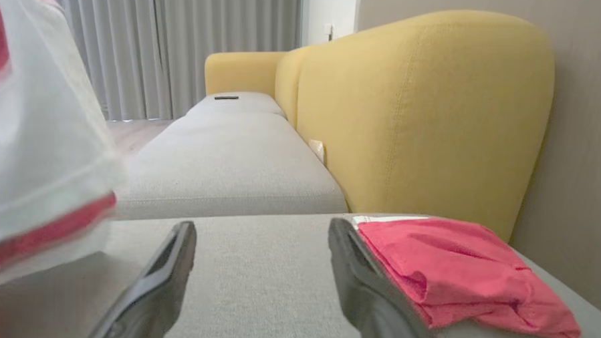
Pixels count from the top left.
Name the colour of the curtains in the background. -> The curtains are grey.
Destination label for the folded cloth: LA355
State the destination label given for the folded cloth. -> The destination label is LA355.
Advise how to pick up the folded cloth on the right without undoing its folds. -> Grip all layers together, lift gently
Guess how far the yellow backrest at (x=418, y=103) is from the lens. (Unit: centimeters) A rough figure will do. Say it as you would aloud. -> sixty centimetres
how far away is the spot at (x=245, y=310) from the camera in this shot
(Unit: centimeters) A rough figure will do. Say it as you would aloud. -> twenty-eight centimetres
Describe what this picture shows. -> A two-jaw gripper is over a grey-seated sofa with a yellow back, with a folded red cloth on the right and white fabric with a red band on the left.
